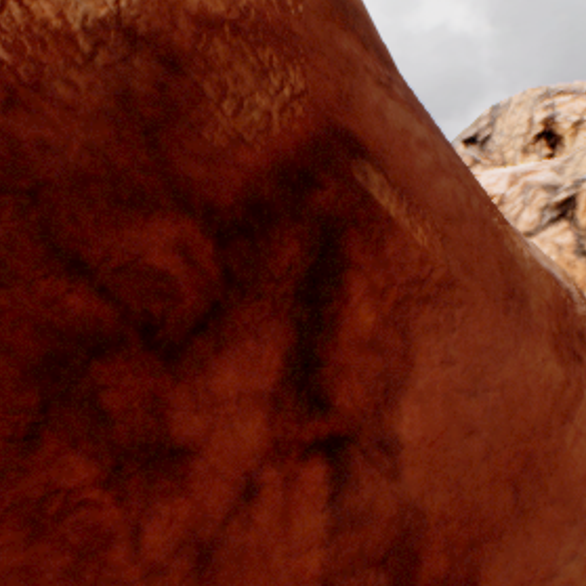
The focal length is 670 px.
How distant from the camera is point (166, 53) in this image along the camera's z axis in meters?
3.26

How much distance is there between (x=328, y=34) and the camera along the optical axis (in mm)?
3958

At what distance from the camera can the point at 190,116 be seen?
10.6 ft

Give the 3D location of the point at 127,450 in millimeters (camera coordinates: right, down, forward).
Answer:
(-742, 716, 2934)

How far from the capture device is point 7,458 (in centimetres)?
274

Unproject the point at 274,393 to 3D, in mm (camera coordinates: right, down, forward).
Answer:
(-94, 510, 3254)

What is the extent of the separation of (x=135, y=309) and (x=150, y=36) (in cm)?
125

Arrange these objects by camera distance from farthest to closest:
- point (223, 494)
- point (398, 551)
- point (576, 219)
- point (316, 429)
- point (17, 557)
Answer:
1. point (576, 219)
2. point (398, 551)
3. point (316, 429)
4. point (223, 494)
5. point (17, 557)

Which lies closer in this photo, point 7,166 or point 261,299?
point 7,166

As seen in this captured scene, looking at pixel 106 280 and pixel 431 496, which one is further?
pixel 431 496

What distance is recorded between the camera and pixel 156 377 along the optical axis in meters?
3.01

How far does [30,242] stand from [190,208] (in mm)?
706

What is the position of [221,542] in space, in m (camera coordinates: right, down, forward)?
(-0.35, 1.22, 3.11)

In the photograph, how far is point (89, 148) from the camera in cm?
301

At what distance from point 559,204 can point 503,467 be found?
23.1 m

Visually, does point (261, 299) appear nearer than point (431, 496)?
Yes

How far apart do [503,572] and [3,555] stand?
2.89 m

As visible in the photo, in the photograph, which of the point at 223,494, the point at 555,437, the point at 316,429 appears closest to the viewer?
the point at 223,494

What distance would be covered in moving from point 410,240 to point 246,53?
123cm

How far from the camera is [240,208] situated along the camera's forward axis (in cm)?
325

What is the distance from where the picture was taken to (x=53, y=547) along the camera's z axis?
281 cm

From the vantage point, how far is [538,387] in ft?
13.6

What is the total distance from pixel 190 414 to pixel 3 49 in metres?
1.72
